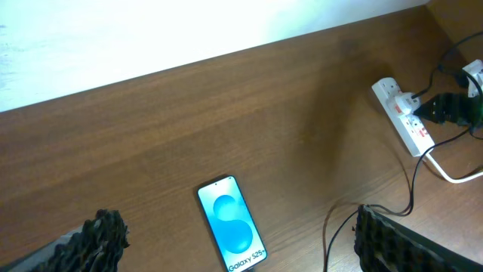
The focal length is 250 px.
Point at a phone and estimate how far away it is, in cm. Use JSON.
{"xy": [244, 252], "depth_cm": 42.3}
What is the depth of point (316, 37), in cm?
64.7
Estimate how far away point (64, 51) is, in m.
0.36
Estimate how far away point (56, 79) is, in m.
0.40
